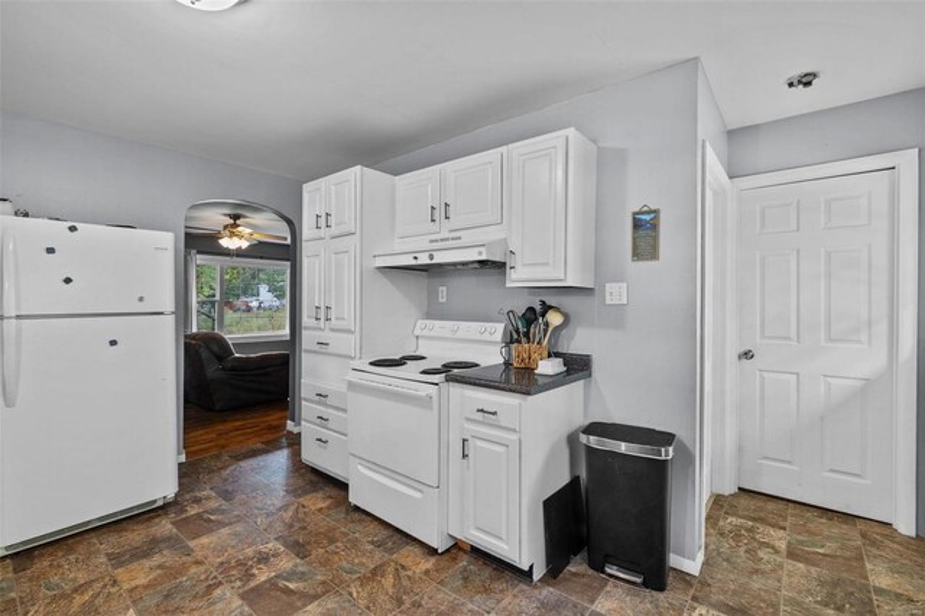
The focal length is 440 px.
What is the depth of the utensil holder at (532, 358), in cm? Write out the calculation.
Edge pixels: (510, 354), (549, 354)
Real span ≈ 21.1 cm
Span in the image = 549 − 510 = 39 px
Depth = focal length × real span / span in the image = 440 × 21.1 / 39 = 238.1 cm
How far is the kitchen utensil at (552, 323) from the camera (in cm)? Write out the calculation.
Edge pixels: (564, 313), (543, 343)
Real span ≈ 20.4 cm
Span in the image = √((564 − 543)² + (343 − 313)²) = 37 px
Depth = focal length × real span / span in the image = 440 × 20.4 / 37 = 242.6 cm
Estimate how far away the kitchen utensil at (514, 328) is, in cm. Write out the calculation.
Edge pixels: (512, 309), (517, 343)
Real span ≈ 19.6 cm
Span in the image = √((517 − 512)² + (343 − 309)²) = 34 px
Depth = focal length × real span / span in the image = 440 × 19.6 / 34 = 253.6 cm
